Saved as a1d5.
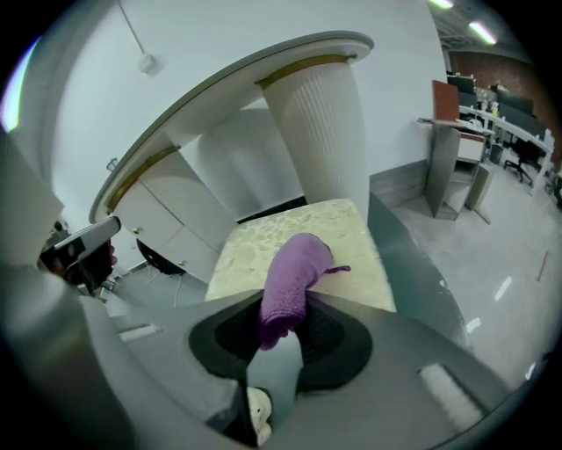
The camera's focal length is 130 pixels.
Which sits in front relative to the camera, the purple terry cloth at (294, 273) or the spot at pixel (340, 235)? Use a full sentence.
Between the purple terry cloth at (294, 273) and the spot at pixel (340, 235), the one more in the foreground is the purple terry cloth at (294, 273).
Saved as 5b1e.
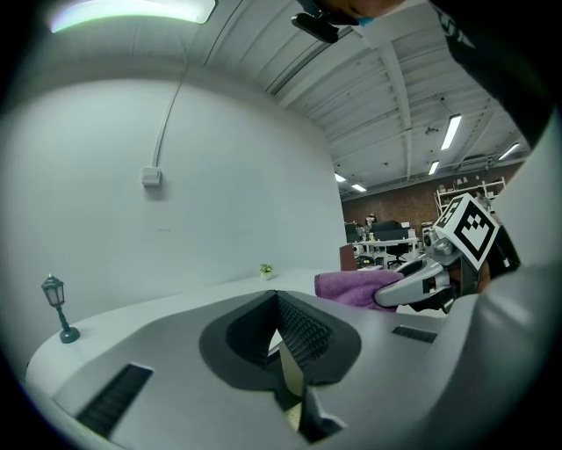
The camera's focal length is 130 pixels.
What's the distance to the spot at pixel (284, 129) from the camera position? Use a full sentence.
The z-distance from the camera to the spot at pixel (284, 129) is 1171 millimetres.
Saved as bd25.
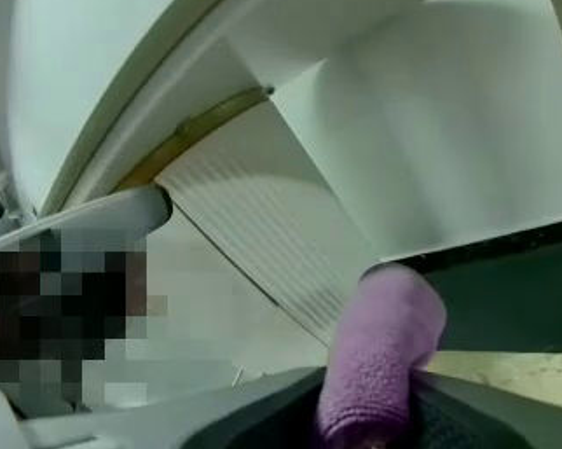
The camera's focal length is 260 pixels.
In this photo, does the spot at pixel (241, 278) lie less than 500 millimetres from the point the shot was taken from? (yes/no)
yes
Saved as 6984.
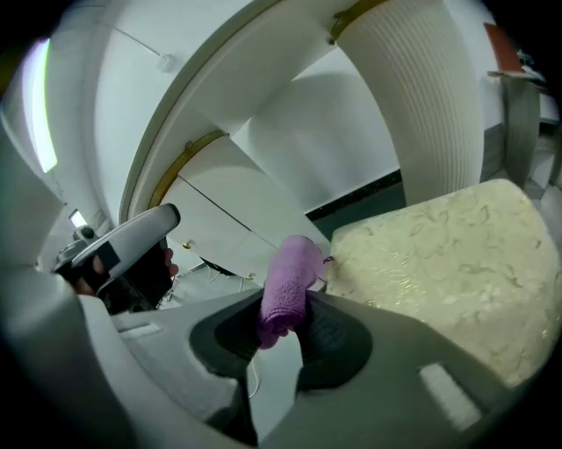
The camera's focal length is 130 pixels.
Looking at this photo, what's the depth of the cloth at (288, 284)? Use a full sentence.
From the look of it, the cloth at (288, 284) is 89 millimetres from the camera.
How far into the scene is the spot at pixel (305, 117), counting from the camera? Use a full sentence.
Looking through the camera, the spot at pixel (305, 117) is about 486 millimetres away.
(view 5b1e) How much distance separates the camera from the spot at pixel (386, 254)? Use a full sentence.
Along the camera's viewing axis, the spot at pixel (386, 254) is 3184 millimetres out.
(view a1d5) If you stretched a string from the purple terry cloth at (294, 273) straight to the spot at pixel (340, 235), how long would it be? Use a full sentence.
As the crow flies, the purple terry cloth at (294, 273) to the spot at pixel (340, 235) is 148 millimetres.
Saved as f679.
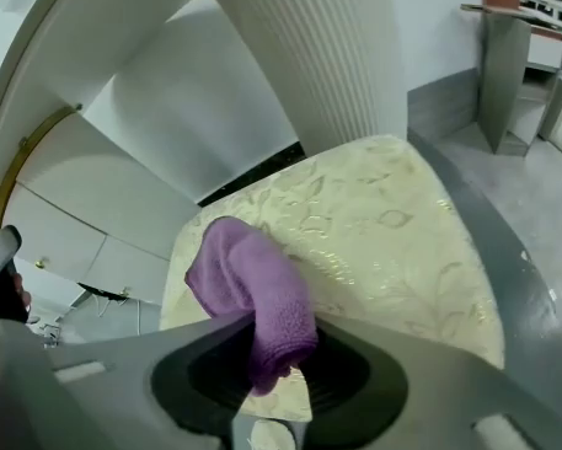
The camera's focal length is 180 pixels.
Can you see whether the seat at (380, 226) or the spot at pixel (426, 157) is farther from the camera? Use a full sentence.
Between the seat at (380, 226) and the spot at pixel (426, 157), the greater distance from the camera belongs to the spot at pixel (426, 157).
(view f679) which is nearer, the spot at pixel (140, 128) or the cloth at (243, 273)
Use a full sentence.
Of the spot at pixel (140, 128) and the cloth at (243, 273), the one in front from the camera's view is the cloth at (243, 273).
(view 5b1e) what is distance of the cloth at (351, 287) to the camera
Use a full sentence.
The cloth at (351, 287) sits 177 millimetres from the camera.
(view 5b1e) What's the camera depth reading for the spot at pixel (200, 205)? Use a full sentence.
Measured from the camera, the spot at pixel (200, 205) is 633 millimetres away.
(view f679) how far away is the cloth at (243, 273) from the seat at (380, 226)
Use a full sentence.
From the seat at (380, 226) to the cloth at (243, 273) it is 103 millimetres.
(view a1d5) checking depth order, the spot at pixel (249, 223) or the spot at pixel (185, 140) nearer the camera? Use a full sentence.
For the spot at pixel (249, 223) versus the spot at pixel (185, 140), closer to the camera is the spot at pixel (249, 223).
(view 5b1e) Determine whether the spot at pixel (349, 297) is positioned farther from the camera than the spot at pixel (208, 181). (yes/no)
no
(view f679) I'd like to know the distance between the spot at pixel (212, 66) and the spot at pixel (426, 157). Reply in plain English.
Straight-line distance, the spot at pixel (212, 66) to the spot at pixel (426, 157): 815 millimetres.
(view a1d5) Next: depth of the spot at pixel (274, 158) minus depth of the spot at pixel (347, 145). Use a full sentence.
Measured from the camera, the spot at pixel (274, 158) sits behind the spot at pixel (347, 145) by 427 millimetres.
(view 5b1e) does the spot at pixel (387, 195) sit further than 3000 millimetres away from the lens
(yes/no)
yes
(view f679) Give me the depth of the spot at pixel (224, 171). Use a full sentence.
The spot at pixel (224, 171) appears at a camera distance of 820 millimetres.
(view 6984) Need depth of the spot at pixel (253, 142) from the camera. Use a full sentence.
The spot at pixel (253, 142) is at a depth of 604 millimetres.
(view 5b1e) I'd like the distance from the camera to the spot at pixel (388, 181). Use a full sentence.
In camera coordinates, the spot at pixel (388, 181) has a depth of 4391 millimetres.
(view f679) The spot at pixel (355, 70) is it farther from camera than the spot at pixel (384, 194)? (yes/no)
yes
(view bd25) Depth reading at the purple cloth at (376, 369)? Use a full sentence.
The purple cloth at (376, 369) sits 75 millimetres from the camera.
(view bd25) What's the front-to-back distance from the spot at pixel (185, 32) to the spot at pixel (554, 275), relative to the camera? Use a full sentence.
Taking the spot at pixel (185, 32) as the reference, the spot at pixel (554, 275) is farther away by 324 millimetres.
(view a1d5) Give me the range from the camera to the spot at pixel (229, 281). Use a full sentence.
Looking through the camera, the spot at pixel (229, 281) is about 241 millimetres away.
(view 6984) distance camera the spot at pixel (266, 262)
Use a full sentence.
The camera is separated from the spot at pixel (266, 262) by 405 millimetres.
